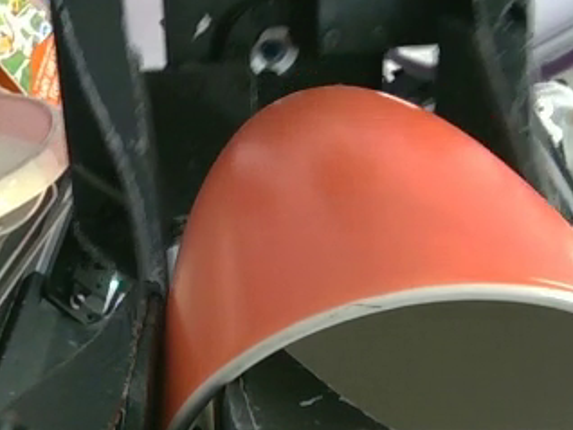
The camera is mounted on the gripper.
Prompt: Estimate the camera's range to the spot at <175, 49>. Give it in mm. Roughly is fine.
Response: 226 millimetres.

Prompt: Estimate depth: the spot at <36, 308>. Give it in mm. Roughly is fine.
Response: 609 millimetres.

Prompt: Who's closer to the camera, the spot at <2, 98> or the spot at <105, 382>?
Response: The spot at <105, 382>.

Prompt: What is the distance between the spot at <175, 49> and the spot at <2, 98>, measured point to point? Give it in mm. Roughly is fine.
Response: 294 millimetres.

Prompt: Which is closer: the spot at <78, 78>, the spot at <60, 391>?
Response: The spot at <60, 391>.

Prompt: What's the camera depth reading for the spot at <267, 227>? Give it in mm. Roughly is fine.
Response: 107 millimetres.

